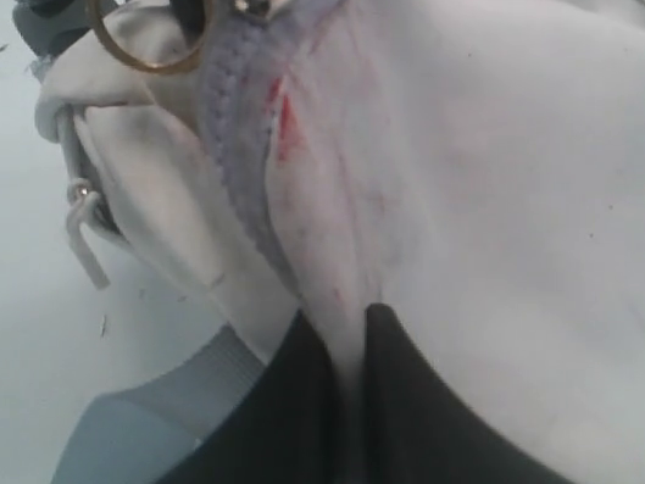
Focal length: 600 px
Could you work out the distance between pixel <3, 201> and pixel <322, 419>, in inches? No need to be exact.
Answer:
9 inches.
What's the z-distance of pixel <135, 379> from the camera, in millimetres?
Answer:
239 millimetres.
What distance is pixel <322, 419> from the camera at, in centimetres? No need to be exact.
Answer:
8 centimetres.
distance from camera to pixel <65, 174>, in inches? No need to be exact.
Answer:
10 inches.
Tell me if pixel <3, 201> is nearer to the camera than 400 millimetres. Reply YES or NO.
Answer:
YES.
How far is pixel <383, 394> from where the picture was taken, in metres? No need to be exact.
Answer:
0.09 metres.
